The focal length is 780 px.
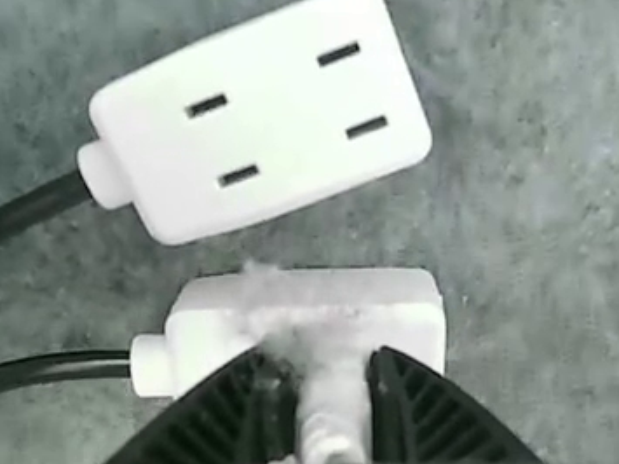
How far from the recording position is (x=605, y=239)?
14.6 cm

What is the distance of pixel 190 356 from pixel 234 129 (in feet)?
0.14

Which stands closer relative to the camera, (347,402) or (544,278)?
(347,402)

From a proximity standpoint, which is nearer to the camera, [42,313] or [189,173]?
[189,173]

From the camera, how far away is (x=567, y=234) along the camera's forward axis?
0.481 ft

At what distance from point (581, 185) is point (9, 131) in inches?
4.12

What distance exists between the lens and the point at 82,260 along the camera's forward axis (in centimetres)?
15.7

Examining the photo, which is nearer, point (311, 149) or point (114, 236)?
point (311, 149)

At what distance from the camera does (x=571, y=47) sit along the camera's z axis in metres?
0.13

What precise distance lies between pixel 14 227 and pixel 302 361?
0.198 feet

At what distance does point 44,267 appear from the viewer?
0.16 m

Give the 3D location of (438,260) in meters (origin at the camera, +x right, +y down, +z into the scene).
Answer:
(0.025, 0.006, 0.152)

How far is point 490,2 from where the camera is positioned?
13.2 cm

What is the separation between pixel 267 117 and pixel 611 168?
0.210 ft

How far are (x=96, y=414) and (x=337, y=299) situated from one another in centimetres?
6.5

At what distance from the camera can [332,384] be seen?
4.73 inches

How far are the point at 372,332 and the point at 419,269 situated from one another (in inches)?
0.96

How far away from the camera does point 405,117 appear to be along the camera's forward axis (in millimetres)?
125

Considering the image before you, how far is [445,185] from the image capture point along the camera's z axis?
145mm

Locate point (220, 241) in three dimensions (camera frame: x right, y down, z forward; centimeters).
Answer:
(-1.7, 0.2, 15.4)

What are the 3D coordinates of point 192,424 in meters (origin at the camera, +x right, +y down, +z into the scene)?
(-0.016, 0.027, 0.111)
